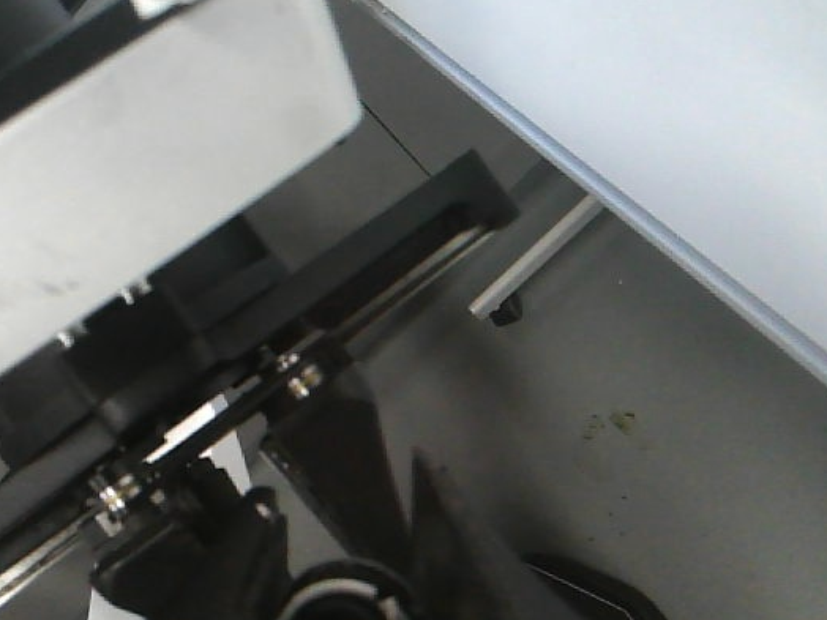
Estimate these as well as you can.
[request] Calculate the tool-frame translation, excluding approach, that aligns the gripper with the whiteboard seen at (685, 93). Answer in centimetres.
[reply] The gripper should go 17.3 centimetres right and 4.3 centimetres up.
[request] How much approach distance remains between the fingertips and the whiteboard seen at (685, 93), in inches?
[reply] 12.7 inches more.
